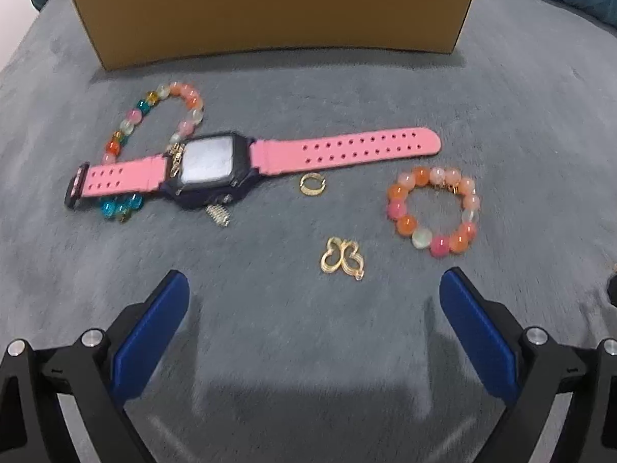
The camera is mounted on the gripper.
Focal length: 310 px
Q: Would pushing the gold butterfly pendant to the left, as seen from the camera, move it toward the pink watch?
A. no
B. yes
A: B.
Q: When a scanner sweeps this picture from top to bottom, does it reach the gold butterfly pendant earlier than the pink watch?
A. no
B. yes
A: A.
